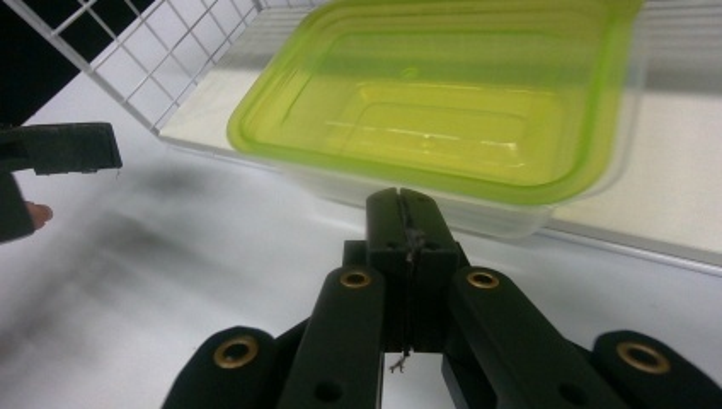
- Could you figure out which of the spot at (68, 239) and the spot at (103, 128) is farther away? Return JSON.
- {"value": "spot at (68, 239)"}
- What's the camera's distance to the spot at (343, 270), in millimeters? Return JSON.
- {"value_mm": 78}
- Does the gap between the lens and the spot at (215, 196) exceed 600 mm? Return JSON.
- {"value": false}
